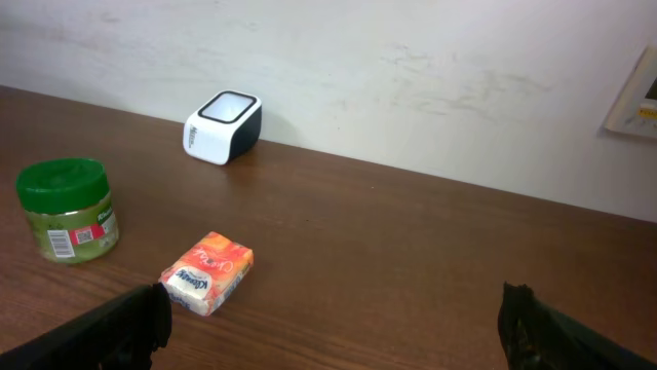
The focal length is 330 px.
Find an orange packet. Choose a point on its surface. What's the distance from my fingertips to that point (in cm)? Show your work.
Where the fingertips would meet: pixel (324, 306), depth ≈ 9.5 cm
Orange packet: pixel (201, 279), depth ≈ 29.2 cm
Forward = object depth - fingertip depth = 29.2 - 9.5 = 19.7 cm
Right of the fingertips ≈ -10.9 cm
Down from the fingertips ≈ 4.9 cm
Total distance = √(forward² + right² + down²) = √(19.7² + (-10.9)² + 4.9²) = 23.0 cm
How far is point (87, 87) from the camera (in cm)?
69.0
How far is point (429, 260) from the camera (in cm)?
40.1
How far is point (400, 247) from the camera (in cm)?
41.6
